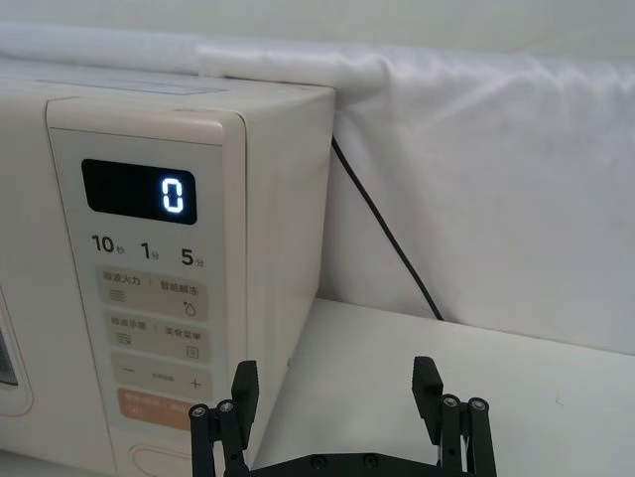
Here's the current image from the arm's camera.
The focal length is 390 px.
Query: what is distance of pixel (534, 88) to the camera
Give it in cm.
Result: 35.5
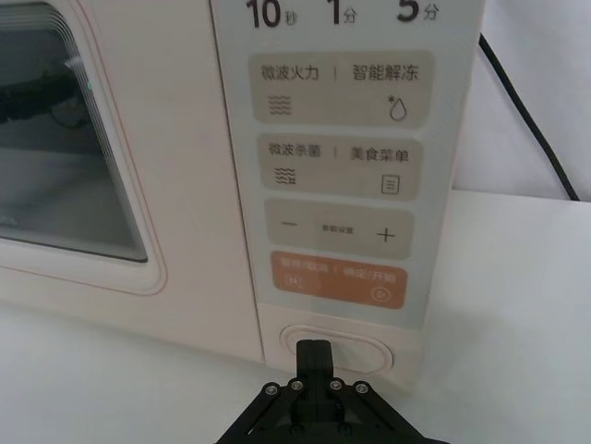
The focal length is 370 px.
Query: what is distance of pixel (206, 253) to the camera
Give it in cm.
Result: 17.4
